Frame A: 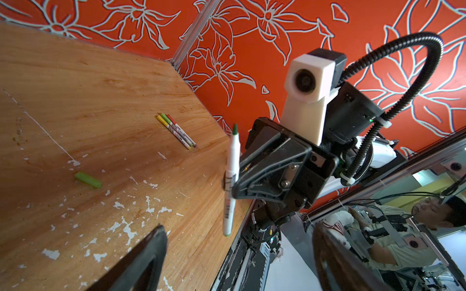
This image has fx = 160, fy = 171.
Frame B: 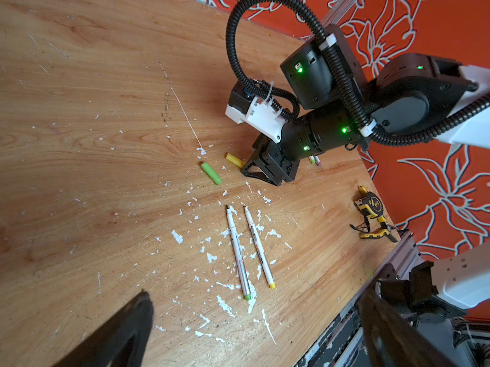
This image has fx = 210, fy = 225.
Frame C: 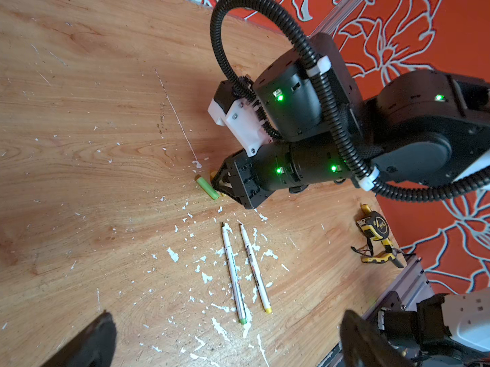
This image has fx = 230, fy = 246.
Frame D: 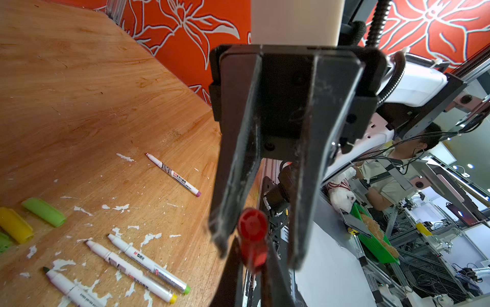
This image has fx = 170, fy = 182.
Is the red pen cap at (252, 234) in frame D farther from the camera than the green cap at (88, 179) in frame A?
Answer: Nope.
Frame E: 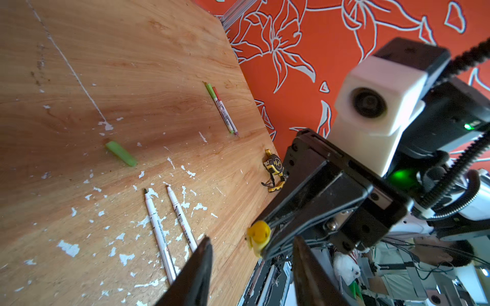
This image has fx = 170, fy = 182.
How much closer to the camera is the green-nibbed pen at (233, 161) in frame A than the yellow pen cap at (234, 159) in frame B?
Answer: 26.1 cm.
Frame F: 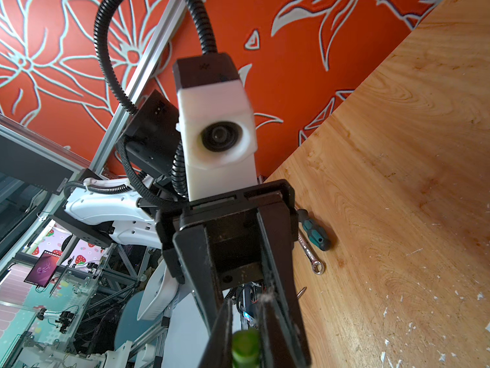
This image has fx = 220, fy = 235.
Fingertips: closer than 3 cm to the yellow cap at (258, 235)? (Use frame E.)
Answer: Yep.
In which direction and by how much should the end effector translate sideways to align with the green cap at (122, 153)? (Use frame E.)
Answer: Left by 17.2 cm.
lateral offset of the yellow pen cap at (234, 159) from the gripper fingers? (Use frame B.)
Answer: Left by 3.1 cm.
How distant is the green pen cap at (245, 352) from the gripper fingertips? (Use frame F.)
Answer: 2.0 cm.
